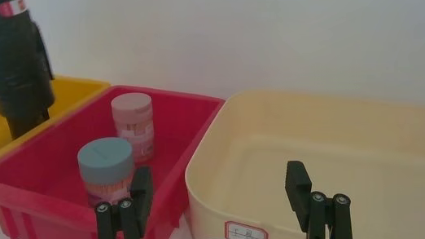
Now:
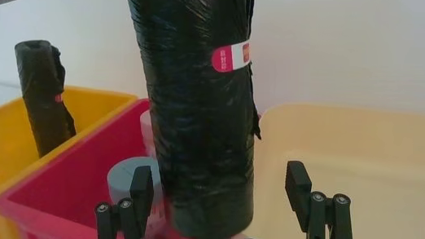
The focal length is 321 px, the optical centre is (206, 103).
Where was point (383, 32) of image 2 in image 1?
[338, 24]
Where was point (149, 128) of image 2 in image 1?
[120, 113]
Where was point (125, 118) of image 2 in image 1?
[97, 103]
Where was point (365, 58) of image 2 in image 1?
[322, 48]
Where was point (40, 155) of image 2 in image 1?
[13, 137]
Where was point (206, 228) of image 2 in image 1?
moved
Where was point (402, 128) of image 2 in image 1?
[353, 112]
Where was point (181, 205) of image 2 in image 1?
moved
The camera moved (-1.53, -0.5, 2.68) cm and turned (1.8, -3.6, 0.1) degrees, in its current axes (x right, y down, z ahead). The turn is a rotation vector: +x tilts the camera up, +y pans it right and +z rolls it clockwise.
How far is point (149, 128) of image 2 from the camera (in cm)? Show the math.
Same point in image 1: (120, 113)
Lens distortion: small
Corrected for the turn = (120, 113) rotated by (-1.8, 3.6, -0.1) degrees = (141, 123)
Parallax in x = 141 - 149 = -8 px, too small to triangulate
Depth: about 36.5 cm
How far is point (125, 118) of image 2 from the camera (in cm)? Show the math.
Same point in image 1: (97, 103)
Lens distortion: small
Corrected for the turn = (97, 103) rotated by (-1.8, 3.6, -0.1) degrees = (119, 113)
Parallax in x = 119 - 125 = -6 px, too small to triangulate
Depth: about 42.0 cm
